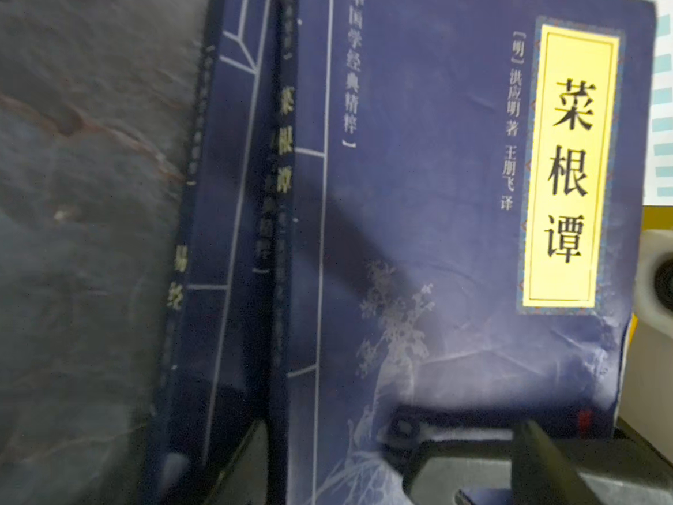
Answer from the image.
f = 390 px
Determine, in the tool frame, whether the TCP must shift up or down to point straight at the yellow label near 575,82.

up

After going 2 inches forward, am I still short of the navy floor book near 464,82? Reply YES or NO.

YES

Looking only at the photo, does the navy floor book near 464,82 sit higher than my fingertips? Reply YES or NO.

YES

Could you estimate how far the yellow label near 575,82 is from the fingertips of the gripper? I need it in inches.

4.7 inches

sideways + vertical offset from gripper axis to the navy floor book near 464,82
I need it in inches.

right: 1.0 inches, up: 2.8 inches

